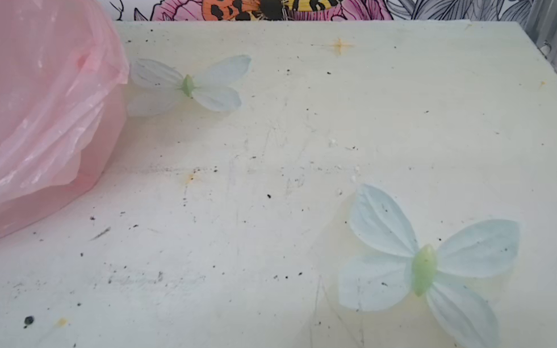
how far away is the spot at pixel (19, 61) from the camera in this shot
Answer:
8.1 inches
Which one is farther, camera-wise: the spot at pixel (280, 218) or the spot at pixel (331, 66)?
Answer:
the spot at pixel (331, 66)
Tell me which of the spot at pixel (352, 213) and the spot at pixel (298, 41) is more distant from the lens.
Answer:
the spot at pixel (298, 41)
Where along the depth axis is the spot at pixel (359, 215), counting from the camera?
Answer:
9.2 inches
